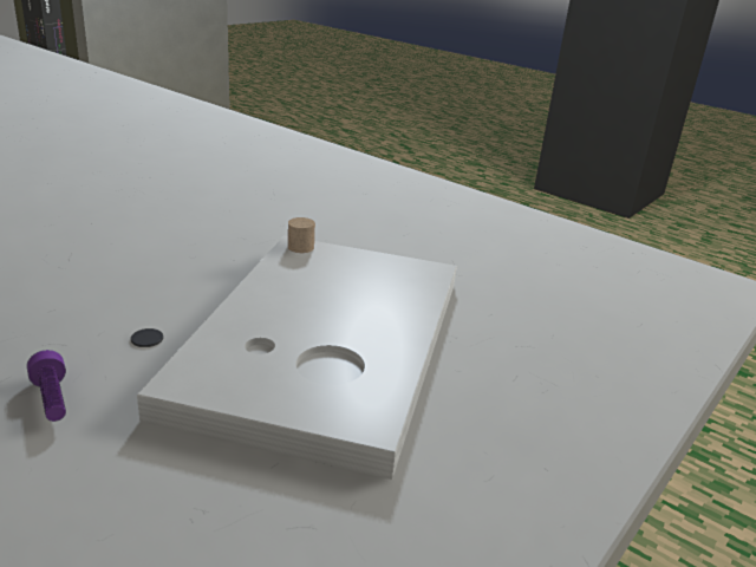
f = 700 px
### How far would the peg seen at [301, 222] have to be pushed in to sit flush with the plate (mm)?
About 20mm.

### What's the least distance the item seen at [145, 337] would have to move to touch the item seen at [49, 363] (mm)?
About 44mm.

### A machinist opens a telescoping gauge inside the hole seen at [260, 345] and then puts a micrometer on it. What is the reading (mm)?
About 18mm.

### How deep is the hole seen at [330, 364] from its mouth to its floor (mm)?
About 5mm.

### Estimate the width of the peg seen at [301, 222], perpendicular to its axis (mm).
About 20mm.

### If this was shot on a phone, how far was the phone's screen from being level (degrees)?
About 62 deg.

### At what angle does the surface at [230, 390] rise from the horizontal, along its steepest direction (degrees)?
About 0 deg.

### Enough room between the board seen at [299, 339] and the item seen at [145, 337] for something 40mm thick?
No.

